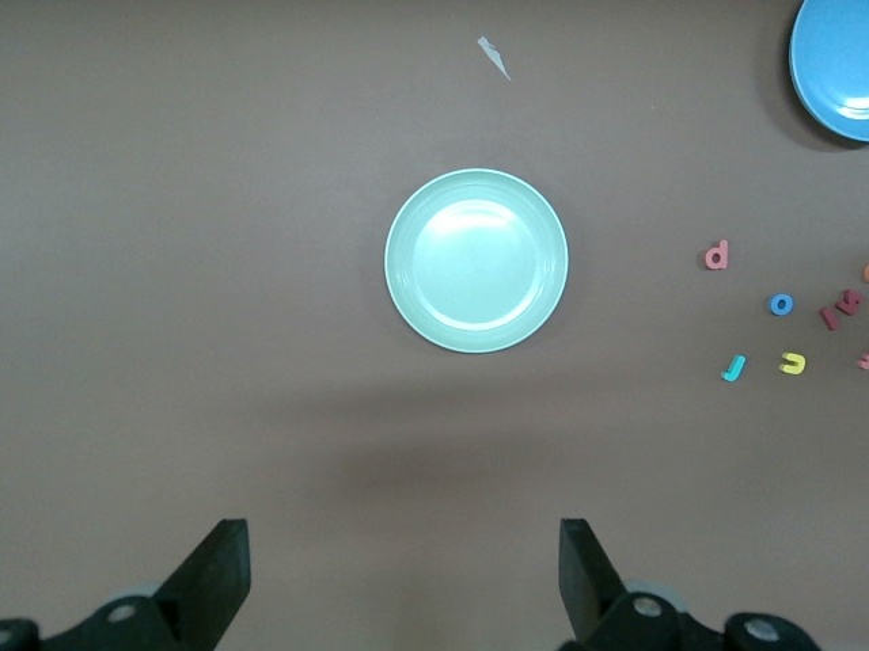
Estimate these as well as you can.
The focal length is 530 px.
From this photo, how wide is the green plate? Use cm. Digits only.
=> 19.7
